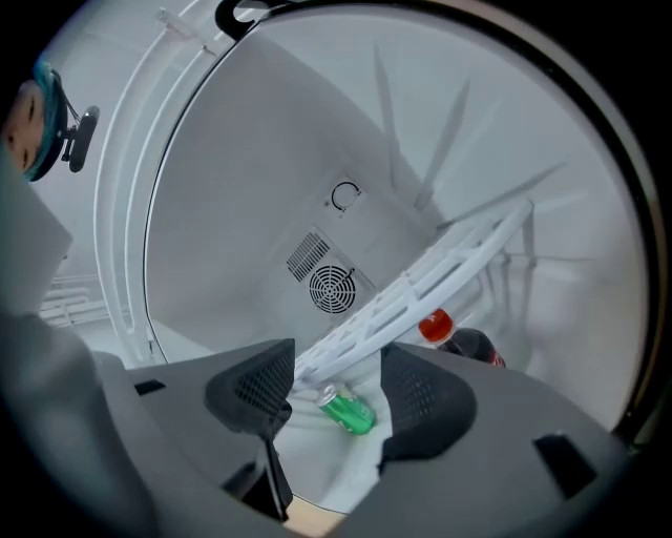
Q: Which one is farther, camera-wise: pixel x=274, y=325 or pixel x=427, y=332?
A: pixel x=274, y=325
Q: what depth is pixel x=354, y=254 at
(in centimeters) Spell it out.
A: twenty-four centimetres
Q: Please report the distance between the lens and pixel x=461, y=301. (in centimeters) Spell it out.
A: nineteen centimetres
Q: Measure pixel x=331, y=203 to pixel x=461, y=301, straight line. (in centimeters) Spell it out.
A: twenty-four centimetres
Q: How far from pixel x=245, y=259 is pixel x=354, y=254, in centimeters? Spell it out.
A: eighteen centimetres
